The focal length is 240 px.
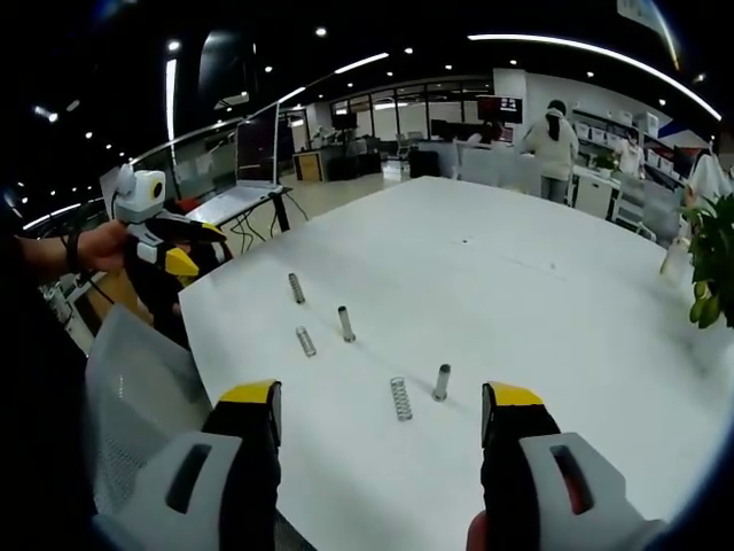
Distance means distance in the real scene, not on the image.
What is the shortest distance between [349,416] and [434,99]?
6.33 meters

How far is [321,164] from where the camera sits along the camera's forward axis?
470.6 cm

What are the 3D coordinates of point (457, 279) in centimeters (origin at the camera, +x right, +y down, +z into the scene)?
(14.7, -0.2, 42.5)

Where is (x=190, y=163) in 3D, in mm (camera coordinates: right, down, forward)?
(-4430, -2800, 4046)

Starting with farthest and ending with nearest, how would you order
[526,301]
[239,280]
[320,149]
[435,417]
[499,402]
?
[320,149]
[239,280]
[526,301]
[435,417]
[499,402]

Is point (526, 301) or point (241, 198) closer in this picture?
point (526, 301)

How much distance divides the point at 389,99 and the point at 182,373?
21.369 ft

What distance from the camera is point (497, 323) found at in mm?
327

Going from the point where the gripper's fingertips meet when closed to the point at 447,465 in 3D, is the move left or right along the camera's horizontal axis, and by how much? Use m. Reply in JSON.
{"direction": "right", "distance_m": 0.066}

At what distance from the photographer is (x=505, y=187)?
1.10 metres

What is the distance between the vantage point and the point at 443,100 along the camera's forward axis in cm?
442.8

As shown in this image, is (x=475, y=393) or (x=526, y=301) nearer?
(x=475, y=393)

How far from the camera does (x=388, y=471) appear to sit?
0.604ft

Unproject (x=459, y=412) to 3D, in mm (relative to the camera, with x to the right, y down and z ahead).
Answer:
(91, 145, 228)

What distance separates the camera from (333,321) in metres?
0.37

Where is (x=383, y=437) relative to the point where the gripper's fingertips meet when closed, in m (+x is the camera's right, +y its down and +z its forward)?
(0.004, 0.103, 0.090)

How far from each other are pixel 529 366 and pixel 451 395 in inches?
4.51

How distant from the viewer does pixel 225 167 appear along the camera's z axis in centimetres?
467.9

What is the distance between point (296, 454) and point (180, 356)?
27.7cm

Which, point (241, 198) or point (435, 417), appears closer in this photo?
point (435, 417)

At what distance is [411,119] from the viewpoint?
492.2 cm

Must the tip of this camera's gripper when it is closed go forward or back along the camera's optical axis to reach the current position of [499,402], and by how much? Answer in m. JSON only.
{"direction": "back", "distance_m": 0.059}

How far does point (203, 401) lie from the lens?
27.7 cm

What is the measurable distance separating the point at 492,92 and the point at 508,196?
5.32m

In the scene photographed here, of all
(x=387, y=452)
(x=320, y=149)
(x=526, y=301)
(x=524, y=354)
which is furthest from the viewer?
(x=320, y=149)

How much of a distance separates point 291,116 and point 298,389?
21.848ft

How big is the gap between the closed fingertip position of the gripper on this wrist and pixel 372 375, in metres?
0.17
